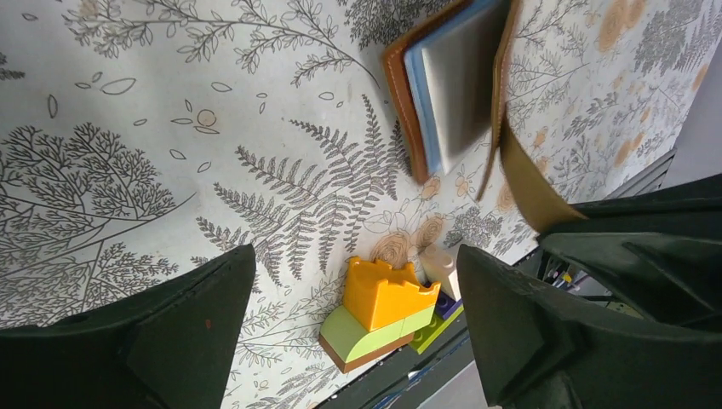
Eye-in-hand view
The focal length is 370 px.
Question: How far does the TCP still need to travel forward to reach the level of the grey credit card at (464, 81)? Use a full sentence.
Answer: The axial distance from the jaws to the grey credit card at (464, 81) is 4.5 in.

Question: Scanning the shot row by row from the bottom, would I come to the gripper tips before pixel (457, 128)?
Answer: Yep.

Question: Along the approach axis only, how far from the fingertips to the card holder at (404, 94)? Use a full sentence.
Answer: To be level with the card holder at (404, 94), the gripper must still advance 3.5 in.

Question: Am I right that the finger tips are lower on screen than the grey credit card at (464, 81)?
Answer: Yep.

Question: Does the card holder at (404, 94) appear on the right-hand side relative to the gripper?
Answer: Yep

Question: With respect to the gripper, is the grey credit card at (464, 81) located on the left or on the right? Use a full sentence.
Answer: Compared with the jaws, the grey credit card at (464, 81) is off to the right.

